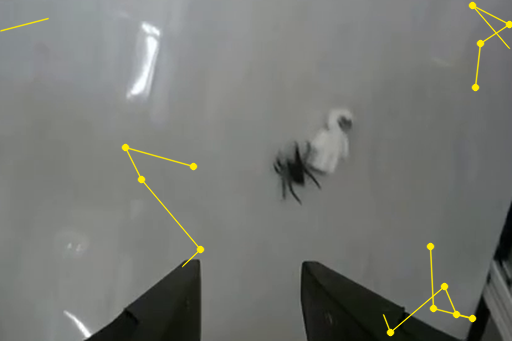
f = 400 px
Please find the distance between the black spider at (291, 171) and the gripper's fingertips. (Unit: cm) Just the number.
12.7
